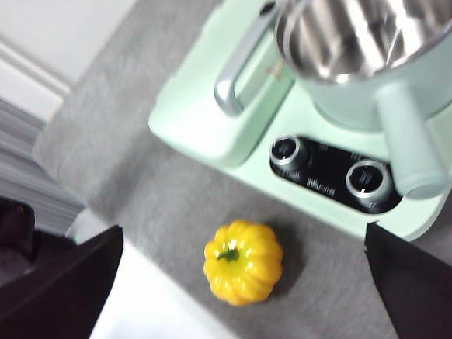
Q: The gripper should point straight at the pumpkin at (x=243, y=261). How far must it move in each in-plane direction in centimeters?
A: left: 0.0 / down: 14.8
Q: 37cm forward along the gripper axis — would that still leave it short of the pumpkin at (x=243, y=261)? (yes/no)
A: No
